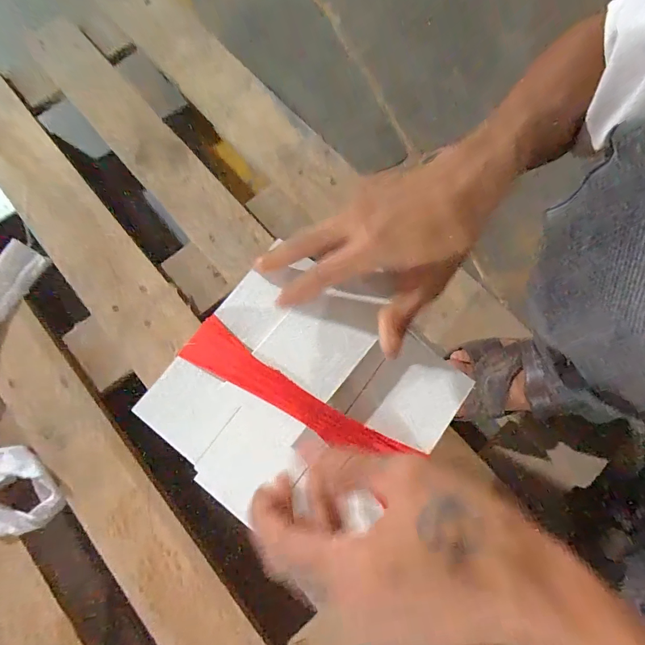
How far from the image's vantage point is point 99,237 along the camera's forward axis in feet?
1.911

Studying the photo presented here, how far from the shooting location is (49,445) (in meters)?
0.507

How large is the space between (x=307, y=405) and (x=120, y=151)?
0.620 m

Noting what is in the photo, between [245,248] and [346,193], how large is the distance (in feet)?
0.603

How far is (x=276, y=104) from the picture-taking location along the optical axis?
0.678 metres

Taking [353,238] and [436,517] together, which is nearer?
[436,517]

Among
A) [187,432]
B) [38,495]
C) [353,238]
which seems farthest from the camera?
[38,495]

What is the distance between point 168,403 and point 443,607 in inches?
8.54

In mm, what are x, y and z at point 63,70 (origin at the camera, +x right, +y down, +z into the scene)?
(-454, -443, 668)

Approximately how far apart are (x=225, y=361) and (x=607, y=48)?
0.375 metres

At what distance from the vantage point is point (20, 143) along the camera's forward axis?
2.215 feet

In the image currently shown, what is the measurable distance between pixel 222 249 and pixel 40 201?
1.015 feet

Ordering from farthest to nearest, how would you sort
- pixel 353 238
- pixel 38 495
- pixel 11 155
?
1. pixel 11 155
2. pixel 38 495
3. pixel 353 238

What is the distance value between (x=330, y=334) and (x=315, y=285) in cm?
3.8

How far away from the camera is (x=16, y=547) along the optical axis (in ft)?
1.565

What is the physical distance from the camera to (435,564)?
153mm

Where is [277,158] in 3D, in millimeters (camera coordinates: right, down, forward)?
(-75, -275, 637)

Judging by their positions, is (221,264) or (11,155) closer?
(221,264)

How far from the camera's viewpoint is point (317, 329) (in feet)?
0.925

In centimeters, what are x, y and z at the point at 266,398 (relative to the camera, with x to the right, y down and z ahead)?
(-4.0, 5.4, 27.0)

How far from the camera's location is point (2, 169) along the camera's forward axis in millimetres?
632

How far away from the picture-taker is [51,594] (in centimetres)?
47.4

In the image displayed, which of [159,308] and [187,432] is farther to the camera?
[159,308]
